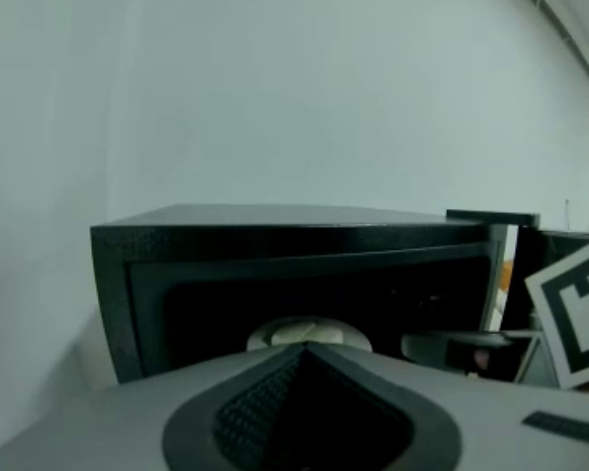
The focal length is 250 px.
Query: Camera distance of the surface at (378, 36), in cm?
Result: 61.8 cm
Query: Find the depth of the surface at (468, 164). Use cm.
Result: 79.5 cm
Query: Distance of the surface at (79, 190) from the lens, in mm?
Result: 457 mm
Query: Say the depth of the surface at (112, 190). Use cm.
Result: 49.0 cm
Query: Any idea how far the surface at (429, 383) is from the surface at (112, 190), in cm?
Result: 64.2 cm
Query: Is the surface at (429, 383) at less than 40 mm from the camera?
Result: no
